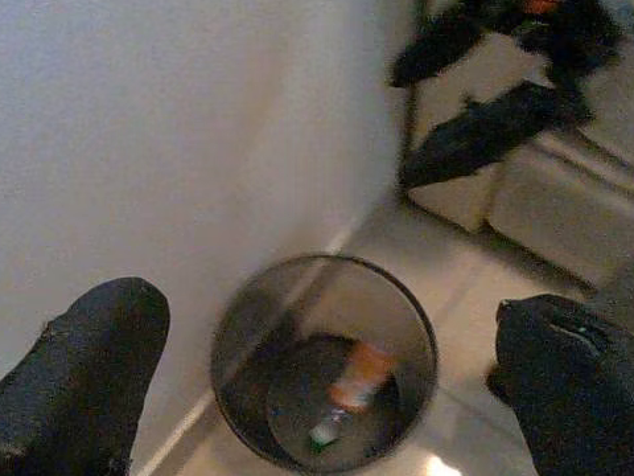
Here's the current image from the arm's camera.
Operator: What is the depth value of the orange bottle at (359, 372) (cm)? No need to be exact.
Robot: Close to 83 cm.
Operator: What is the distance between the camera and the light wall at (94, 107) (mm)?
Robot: Its depth is about 356 mm.
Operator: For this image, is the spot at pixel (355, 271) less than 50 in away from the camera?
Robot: yes
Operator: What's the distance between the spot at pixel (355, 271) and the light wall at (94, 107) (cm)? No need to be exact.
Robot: My estimate is 47 cm.
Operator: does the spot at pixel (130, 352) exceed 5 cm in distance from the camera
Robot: yes
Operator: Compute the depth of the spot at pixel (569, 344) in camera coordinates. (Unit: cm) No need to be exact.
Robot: I'd say 8 cm.
